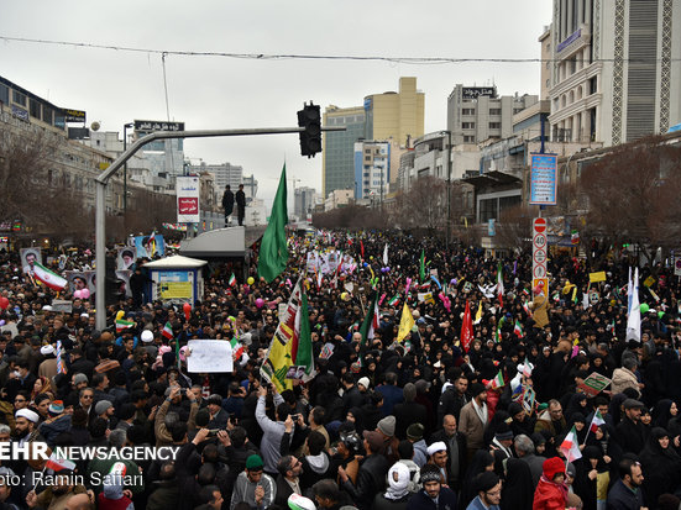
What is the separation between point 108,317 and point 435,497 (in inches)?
486

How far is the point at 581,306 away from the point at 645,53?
45.6 meters

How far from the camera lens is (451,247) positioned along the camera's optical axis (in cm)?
5196

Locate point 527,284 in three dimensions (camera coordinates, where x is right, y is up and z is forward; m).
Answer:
(7.29, -1.16, 24.42)

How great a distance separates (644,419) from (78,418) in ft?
19.2

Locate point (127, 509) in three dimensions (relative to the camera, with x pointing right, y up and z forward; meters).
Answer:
(-1.72, -2.06, 5.02)

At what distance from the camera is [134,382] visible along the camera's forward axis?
8.01m

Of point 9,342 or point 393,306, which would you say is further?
point 393,306

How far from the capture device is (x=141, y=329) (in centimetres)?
1285

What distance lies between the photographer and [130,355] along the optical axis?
1000 centimetres

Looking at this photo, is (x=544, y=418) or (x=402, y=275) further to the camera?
(x=402, y=275)

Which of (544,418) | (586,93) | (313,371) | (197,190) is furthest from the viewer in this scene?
(586,93)

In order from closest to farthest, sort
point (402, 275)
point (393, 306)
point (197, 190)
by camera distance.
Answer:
point (393, 306) → point (402, 275) → point (197, 190)

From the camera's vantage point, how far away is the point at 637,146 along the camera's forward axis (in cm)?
3355

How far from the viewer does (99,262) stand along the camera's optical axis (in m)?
10.9

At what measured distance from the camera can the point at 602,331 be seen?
13.4 m

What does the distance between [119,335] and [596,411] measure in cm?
897

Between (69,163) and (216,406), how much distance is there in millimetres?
61175

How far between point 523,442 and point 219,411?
10.2 ft

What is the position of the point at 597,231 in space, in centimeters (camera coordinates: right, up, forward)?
(1354, 124, 3299)

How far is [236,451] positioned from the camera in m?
5.53

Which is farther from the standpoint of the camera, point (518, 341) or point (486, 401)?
point (518, 341)

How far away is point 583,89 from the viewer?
6140 centimetres
